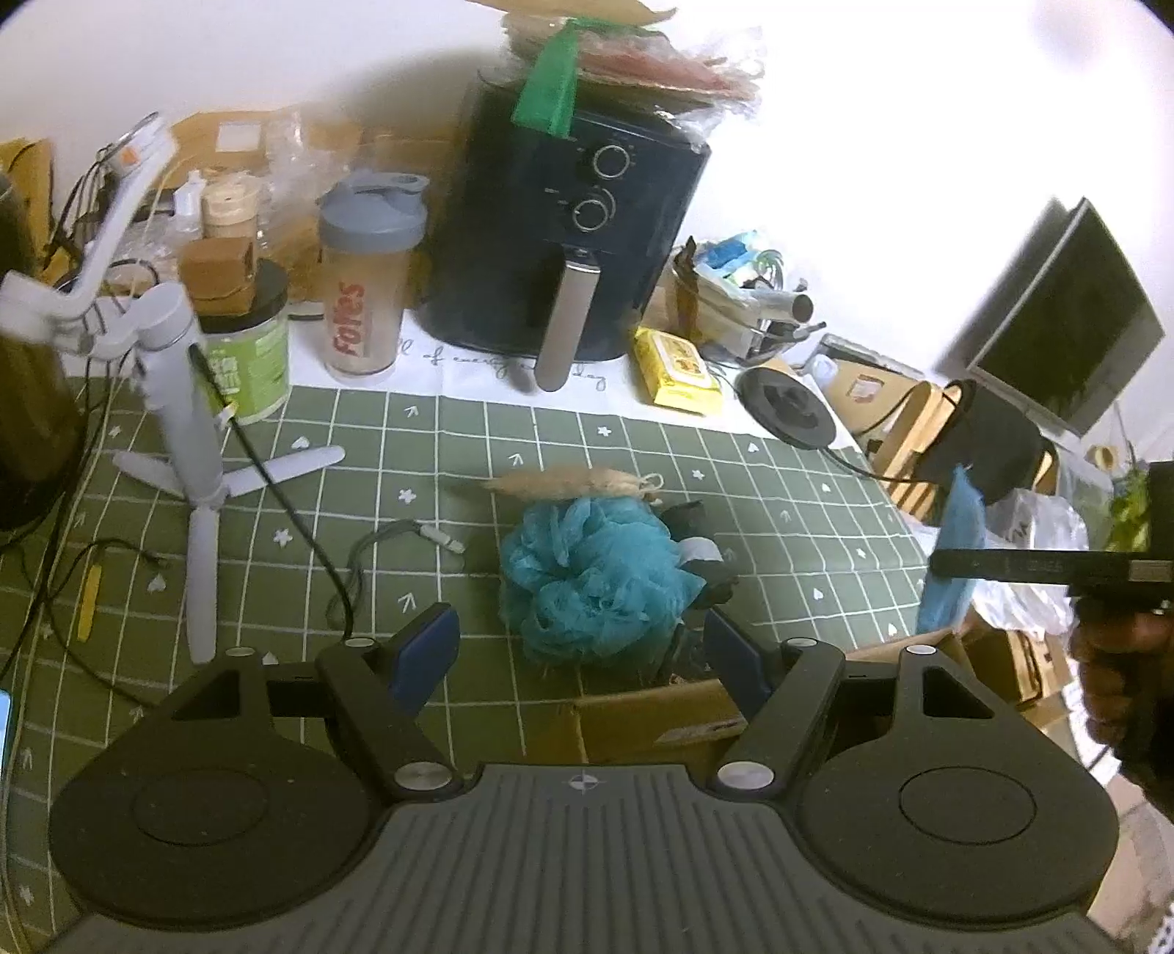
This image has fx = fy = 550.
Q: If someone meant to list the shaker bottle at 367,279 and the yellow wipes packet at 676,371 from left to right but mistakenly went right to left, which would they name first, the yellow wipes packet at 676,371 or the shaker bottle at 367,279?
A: The yellow wipes packet.
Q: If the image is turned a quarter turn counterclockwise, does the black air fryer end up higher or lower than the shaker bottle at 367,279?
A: Higher.
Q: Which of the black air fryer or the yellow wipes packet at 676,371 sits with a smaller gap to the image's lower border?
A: The yellow wipes packet.
